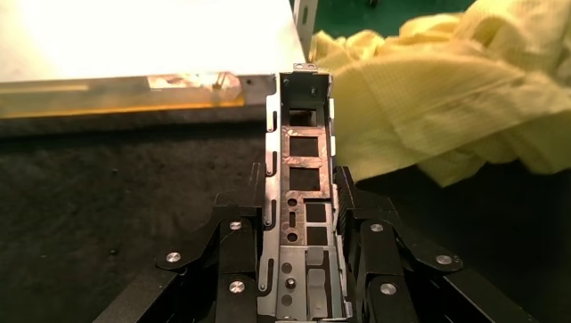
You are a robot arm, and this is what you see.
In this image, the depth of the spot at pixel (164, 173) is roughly 32.4 cm.
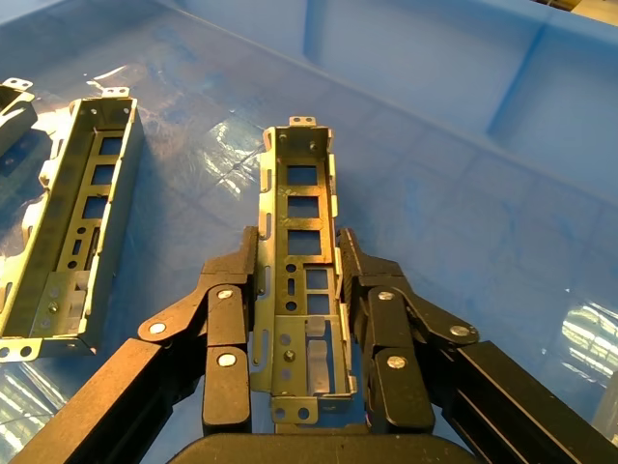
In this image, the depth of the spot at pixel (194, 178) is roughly 20.7 cm.
